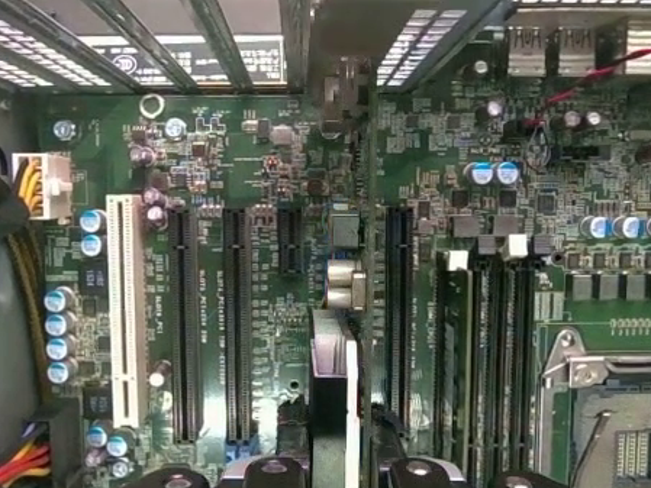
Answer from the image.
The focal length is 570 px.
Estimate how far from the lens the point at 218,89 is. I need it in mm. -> 210 mm.
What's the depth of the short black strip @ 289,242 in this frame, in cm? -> 21.4 cm.
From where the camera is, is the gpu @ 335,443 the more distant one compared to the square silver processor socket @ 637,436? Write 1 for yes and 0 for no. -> 0
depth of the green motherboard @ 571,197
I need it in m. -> 0.222 m.
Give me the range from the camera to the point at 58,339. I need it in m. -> 0.210 m.
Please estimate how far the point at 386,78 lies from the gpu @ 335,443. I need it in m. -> 0.122 m.
